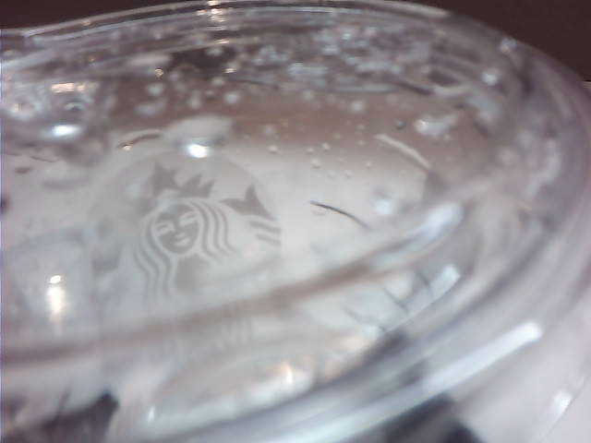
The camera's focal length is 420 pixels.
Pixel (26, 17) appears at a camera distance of 38.6 centimeters.
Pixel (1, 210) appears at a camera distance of 24.6 centimeters.
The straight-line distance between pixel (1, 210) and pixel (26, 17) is 24.3 centimeters.
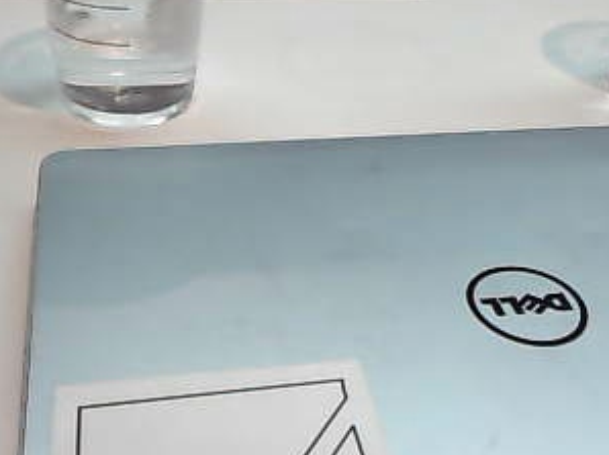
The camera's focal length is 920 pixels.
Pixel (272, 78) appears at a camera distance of 47.9 centimeters.
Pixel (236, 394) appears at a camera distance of 27.4 centimeters.
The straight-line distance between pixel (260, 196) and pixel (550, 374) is 12.8 centimeters.
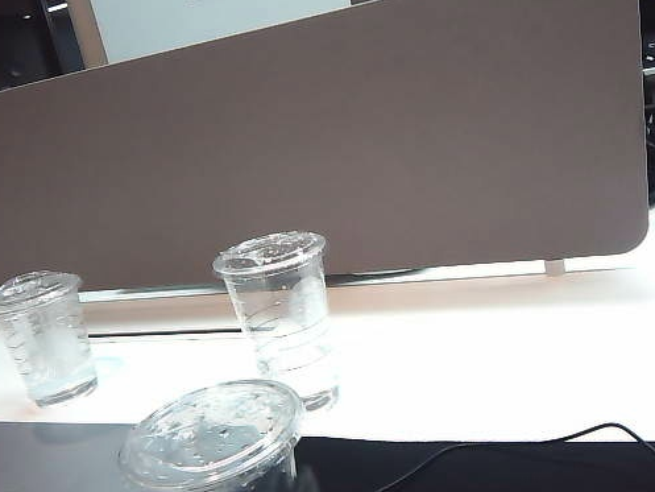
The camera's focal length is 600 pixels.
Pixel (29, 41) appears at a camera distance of 371.1 centimeters.
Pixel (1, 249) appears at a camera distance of 101.1 centimeters.
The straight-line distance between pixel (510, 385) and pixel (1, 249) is 86.7 centimeters.
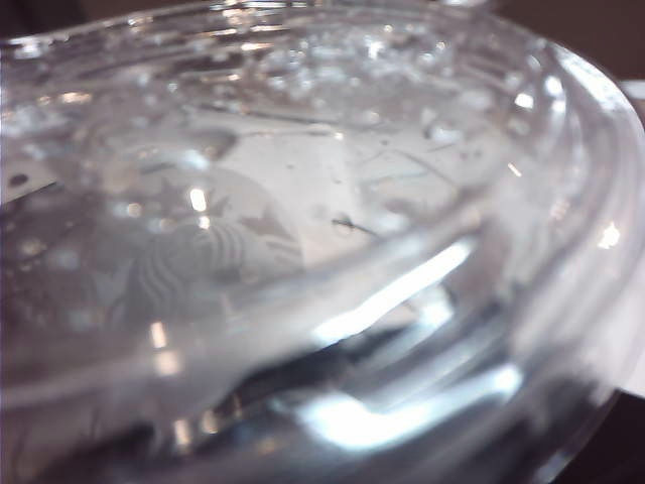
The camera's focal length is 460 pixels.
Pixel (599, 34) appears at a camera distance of 40.4 centimeters.
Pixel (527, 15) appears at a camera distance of 43.5 centimeters.
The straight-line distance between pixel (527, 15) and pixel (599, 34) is 6.7 centimeters.
